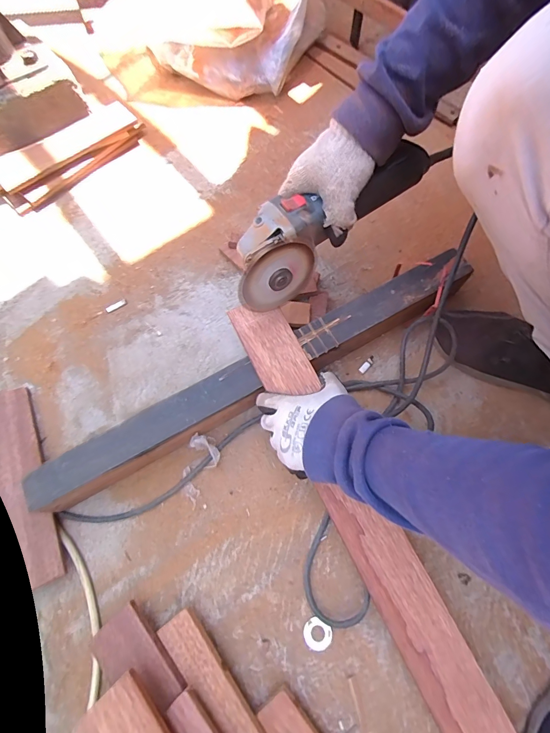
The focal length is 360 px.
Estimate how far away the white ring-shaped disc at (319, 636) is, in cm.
41.1
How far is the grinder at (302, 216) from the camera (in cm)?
44.3
